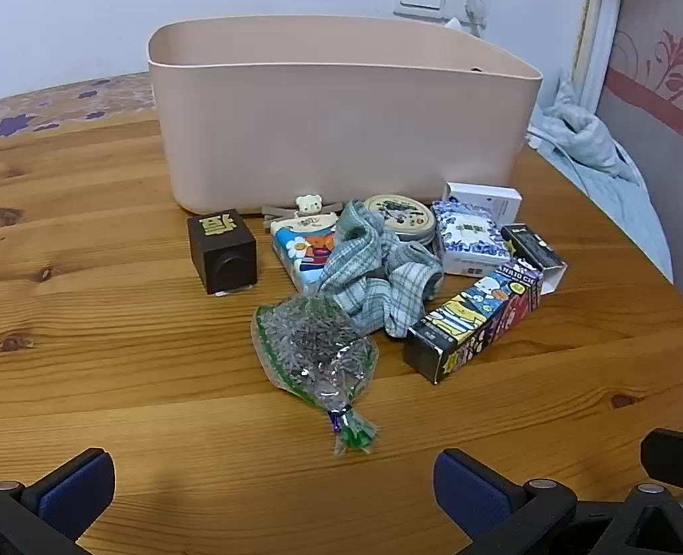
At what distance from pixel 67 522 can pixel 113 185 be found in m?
0.35

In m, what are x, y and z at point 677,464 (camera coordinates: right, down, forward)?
(0.124, 0.061, 0.141)

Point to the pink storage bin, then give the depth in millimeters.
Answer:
(343, 118), 314 millimeters

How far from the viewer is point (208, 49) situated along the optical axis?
43.4 centimetres

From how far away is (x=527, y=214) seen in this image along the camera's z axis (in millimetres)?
411

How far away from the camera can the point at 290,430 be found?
225mm

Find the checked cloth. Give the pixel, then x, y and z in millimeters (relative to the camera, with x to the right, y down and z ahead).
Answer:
[376, 271], at (20, -3, 277)

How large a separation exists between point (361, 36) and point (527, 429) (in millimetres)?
402

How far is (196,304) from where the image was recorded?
0.29 metres

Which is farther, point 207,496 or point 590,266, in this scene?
point 590,266

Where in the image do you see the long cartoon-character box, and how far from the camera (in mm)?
(473,325), 261 mm

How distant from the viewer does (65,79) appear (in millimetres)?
631

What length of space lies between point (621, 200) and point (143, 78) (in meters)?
0.69

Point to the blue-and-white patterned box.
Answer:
(470,238)

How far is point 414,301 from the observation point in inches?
10.28

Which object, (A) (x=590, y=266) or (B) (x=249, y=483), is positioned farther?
(A) (x=590, y=266)

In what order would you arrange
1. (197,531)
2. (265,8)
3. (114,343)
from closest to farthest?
1. (197,531)
2. (114,343)
3. (265,8)

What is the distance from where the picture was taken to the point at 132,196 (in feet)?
1.24

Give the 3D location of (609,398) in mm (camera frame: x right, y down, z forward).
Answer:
(161, 66, 260)

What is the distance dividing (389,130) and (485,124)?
76 millimetres

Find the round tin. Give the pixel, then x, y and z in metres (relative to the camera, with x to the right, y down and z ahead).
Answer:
[400, 214], at (0.041, -0.043, 0.344)

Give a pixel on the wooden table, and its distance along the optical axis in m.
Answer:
(9, 311), 0.266 m

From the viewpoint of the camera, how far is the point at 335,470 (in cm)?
21.1
